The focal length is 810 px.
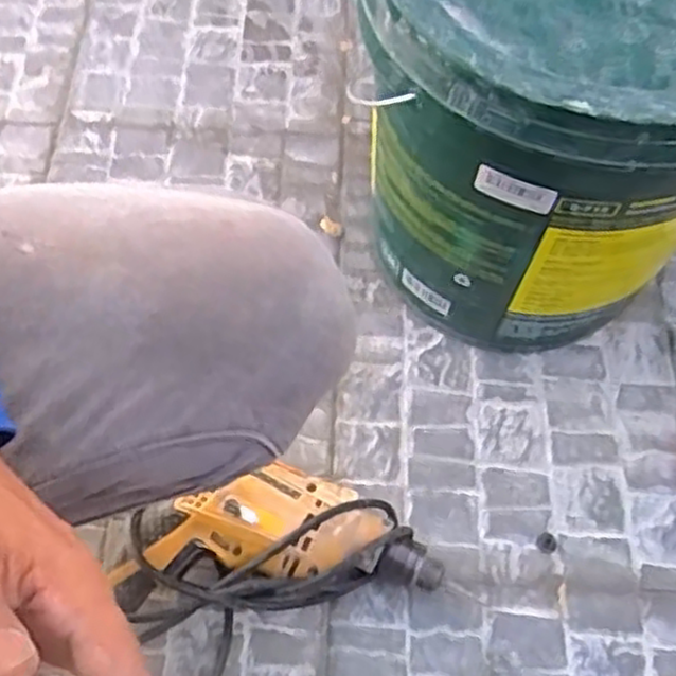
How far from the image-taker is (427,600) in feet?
2.12

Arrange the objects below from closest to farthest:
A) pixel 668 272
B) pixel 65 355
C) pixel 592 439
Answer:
pixel 65 355 → pixel 592 439 → pixel 668 272

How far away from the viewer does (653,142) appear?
447mm

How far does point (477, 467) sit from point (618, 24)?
36.2cm

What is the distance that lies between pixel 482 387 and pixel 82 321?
1.466 feet

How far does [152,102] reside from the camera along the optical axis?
33.95 inches

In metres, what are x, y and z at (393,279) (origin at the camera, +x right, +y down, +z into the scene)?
(0.051, -0.055, 0.762)

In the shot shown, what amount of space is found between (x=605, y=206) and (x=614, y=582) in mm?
312

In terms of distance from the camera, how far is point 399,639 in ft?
2.08

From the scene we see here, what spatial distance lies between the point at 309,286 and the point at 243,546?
0.27m

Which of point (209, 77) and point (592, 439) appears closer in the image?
point (592, 439)

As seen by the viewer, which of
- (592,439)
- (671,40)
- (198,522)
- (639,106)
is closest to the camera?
(639,106)

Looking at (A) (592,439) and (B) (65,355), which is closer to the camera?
(B) (65,355)

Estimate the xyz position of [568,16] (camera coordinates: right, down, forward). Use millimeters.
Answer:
(138, -194, 496)

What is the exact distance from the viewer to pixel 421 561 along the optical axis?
0.61 m

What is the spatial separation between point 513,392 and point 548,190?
26.3 centimetres

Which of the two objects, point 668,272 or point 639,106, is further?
point 668,272

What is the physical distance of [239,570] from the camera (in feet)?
1.96

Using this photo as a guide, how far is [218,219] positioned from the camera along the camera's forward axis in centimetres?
39.3

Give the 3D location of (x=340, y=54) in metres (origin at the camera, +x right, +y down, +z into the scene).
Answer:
(0.002, -0.317, 0.906)

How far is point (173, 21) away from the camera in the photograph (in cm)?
92.8

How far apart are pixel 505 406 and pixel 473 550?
134mm

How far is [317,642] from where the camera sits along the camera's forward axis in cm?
62.8
